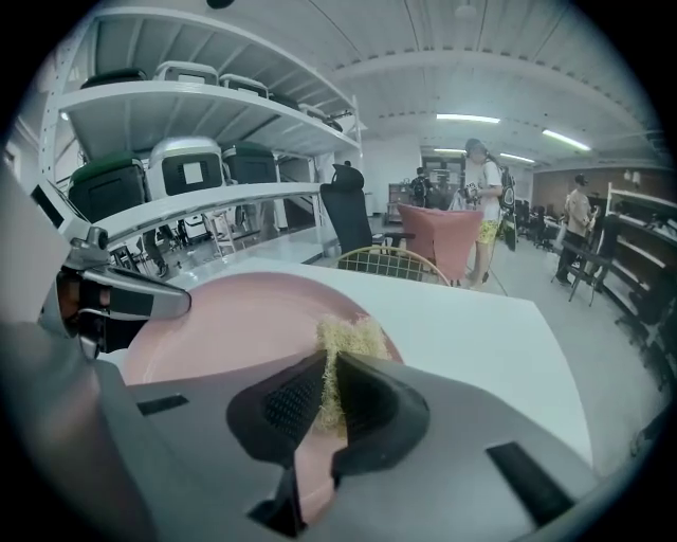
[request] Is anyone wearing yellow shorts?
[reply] Yes, a person standing in the background is wearing yellow shorts.
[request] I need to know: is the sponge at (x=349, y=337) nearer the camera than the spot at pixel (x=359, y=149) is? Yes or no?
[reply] yes
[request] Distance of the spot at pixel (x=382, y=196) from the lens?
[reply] 4.338 m
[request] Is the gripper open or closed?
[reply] The gripper looks mostly closed, with its jaw tips around a yellowish, fibrous object.
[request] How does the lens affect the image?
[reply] The wide fisheye lens bends straight lines and leaves the corners black.
